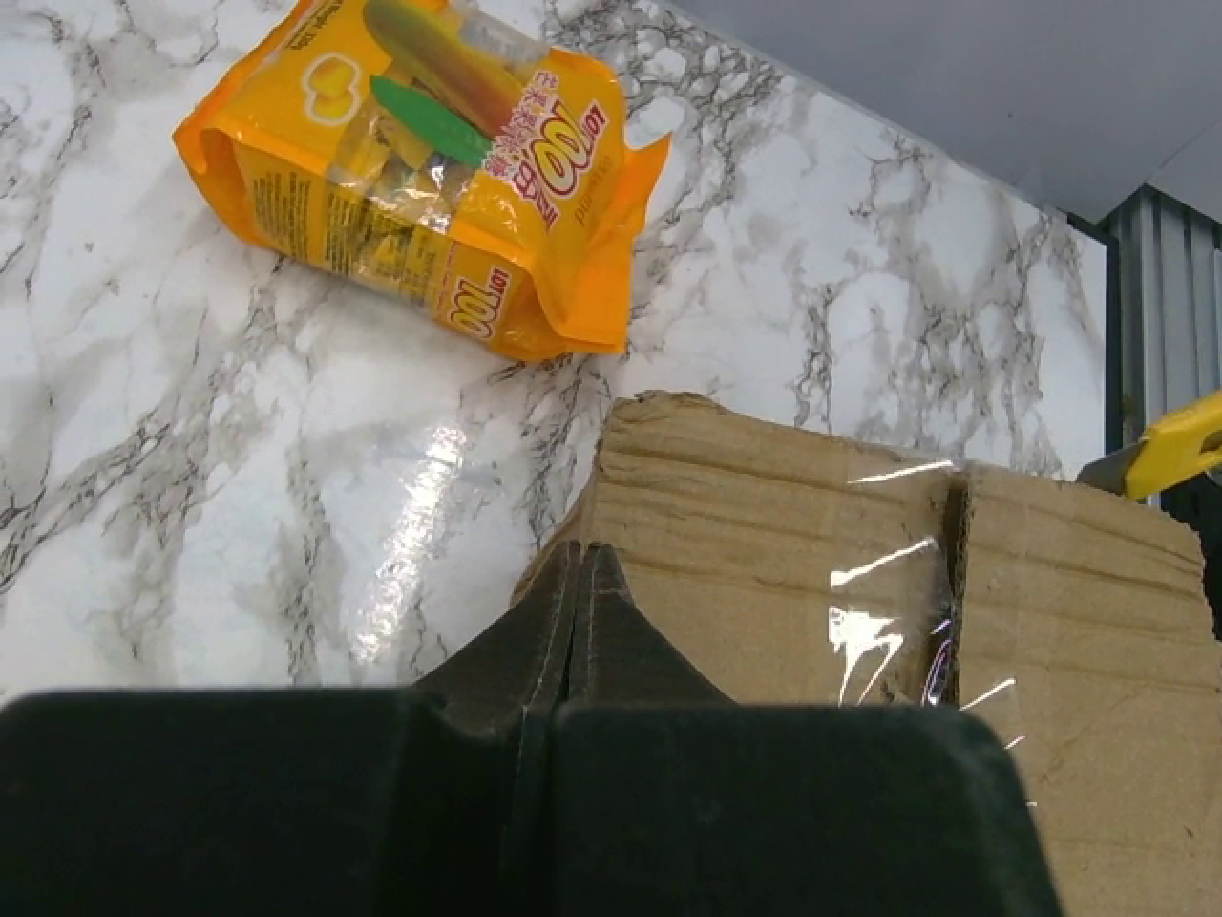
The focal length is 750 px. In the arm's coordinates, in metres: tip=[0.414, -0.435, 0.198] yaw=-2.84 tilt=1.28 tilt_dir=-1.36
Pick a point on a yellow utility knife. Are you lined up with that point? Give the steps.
Yellow utility knife: pixel (1180, 447)
Where the gripper would land if lowered straight down: (477, 672)
Offset right in the picture: about 0.145 m
Offset up in the picture: about 0.034 m
Picture right, in the arm's axes = (cos(yaw), sin(yaw)) = (cos(-2.84), sin(-2.84)) = (-0.955, -0.297)
Picture up, in the arm's axes = (-sin(yaw), cos(yaw)) = (0.297, -0.955)
Move = offset right * picture right + offset up * picture up = 0.145 * (-0.955, -0.297) + 0.034 * (0.297, -0.955) = (-0.128, -0.076) m
New position = tip + move = (0.414, -0.435) + (-0.128, -0.076) = (0.286, -0.511) m
Length of the move = sqrt((-0.128)^2 + (-0.076)^2) = 0.149 m
Lined up (within 0.02 m)? 0.149 >= 0.02, so no
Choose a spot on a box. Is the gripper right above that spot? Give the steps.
Box: pixel (812, 564)
Where the gripper would land if lowered straight down: (477, 672)
Offset right in the picture: about 0.050 m
Offset up in the picture: about 0.002 m
Picture right, in the arm's axes = (cos(yaw), sin(yaw)) = (cos(-2.84), sin(-2.84)) = (-0.955, -0.297)
Picture up, in the arm's axes = (-sin(yaw), cos(yaw)) = (0.297, -0.955)
Move = offset right * picture right + offset up * picture up = 0.050 * (-0.955, -0.297) + 0.002 * (0.297, -0.955) = (-0.047, -0.017) m
New position = tip + move = (0.414, -0.435) + (-0.047, -0.017) = (0.367, -0.452) m
Length of the move = sqrt((-0.047)^2 + (-0.017)^2) = 0.050 m
Lined up (within 0.02 m)? 0.050 >= 0.02, so no
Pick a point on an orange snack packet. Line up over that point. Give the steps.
Orange snack packet: pixel (430, 153)
Where the gripper would land if lowered straight down: (477, 672)
Offset right in the picture: about -0.041 m
Offset up in the picture: about 0.185 m
Picture right, in the arm's axes = (cos(yaw), sin(yaw)) = (cos(-2.84), sin(-2.84)) = (-0.955, -0.297)
Picture up, in the arm's axes = (-sin(yaw), cos(yaw)) = (0.297, -0.955)
Move = offset right * picture right + offset up * picture up = -0.041 * (-0.955, -0.297) + 0.185 * (0.297, -0.955) = (0.094, -0.164) m
New position = tip + move = (0.414, -0.435) + (0.094, -0.164) = (0.508, -0.599) m
Length of the move = sqrt(0.094^2 + (-0.164)^2) = 0.189 m
Lined up to begin with (within 0.02 m)? 0.189 >= 0.02, so no
